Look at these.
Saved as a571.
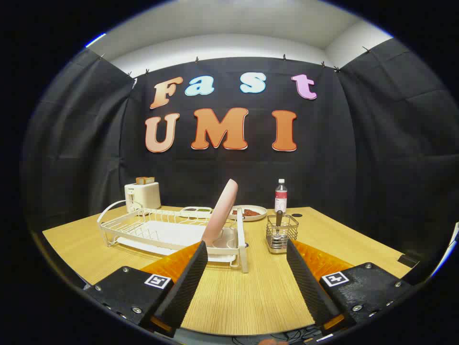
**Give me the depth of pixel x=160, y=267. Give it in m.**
0.088 m

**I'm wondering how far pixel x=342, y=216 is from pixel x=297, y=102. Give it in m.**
0.921 m

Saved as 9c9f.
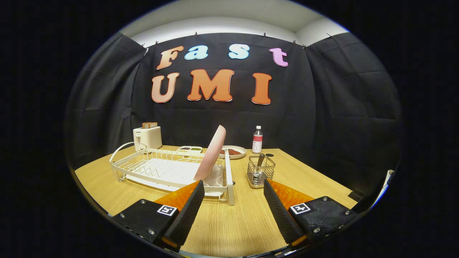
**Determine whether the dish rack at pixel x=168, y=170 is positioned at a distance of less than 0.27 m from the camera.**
no

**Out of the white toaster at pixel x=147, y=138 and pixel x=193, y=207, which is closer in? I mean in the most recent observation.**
pixel x=193, y=207

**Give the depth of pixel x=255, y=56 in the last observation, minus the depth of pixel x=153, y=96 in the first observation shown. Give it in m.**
-0.217 m

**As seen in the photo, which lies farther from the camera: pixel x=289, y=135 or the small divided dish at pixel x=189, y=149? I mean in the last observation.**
pixel x=289, y=135

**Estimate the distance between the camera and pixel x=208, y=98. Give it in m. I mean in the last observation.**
0.824 m

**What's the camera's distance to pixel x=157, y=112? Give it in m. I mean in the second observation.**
0.825 m

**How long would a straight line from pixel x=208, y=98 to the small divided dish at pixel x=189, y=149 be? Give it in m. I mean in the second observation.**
0.447 m

